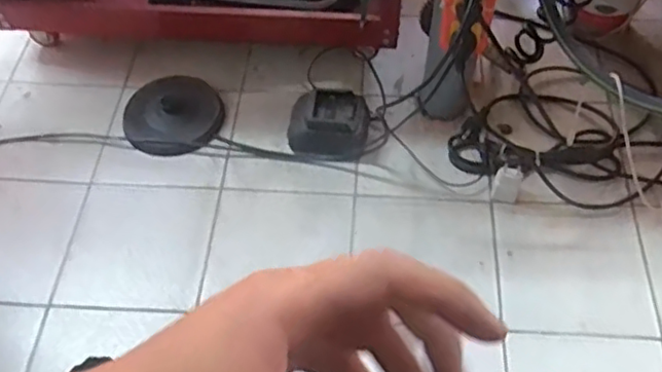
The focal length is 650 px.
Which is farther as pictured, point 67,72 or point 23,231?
point 67,72

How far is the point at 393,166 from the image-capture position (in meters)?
0.969

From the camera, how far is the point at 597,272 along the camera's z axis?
86.2 centimetres

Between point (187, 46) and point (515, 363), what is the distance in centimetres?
72.7

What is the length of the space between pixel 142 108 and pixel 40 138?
0.166 m

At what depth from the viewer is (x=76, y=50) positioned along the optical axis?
1.118m

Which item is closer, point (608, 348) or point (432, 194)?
point (608, 348)

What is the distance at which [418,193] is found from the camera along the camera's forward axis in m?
0.945

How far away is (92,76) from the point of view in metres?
1.112

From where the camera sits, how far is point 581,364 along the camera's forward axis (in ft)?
2.605

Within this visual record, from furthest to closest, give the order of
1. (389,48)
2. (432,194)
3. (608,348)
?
(389,48), (432,194), (608,348)

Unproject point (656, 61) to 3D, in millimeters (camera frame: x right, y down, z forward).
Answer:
(506, -194, 1010)

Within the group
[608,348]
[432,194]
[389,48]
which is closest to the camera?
[608,348]

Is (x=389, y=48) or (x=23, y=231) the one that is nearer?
(x=23, y=231)

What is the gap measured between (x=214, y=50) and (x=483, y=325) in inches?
37.26

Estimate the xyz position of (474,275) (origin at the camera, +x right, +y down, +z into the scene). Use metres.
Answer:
(0.191, 0.120, 0.867)

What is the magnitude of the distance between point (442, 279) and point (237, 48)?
92.7 centimetres

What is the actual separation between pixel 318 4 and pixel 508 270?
1.660 feet

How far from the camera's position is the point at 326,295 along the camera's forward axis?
0.695 ft

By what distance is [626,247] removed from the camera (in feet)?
2.885

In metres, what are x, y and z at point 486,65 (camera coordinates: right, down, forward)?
(0.252, -0.195, 1.050)

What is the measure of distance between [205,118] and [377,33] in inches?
11.70

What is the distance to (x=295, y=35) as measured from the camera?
1066mm
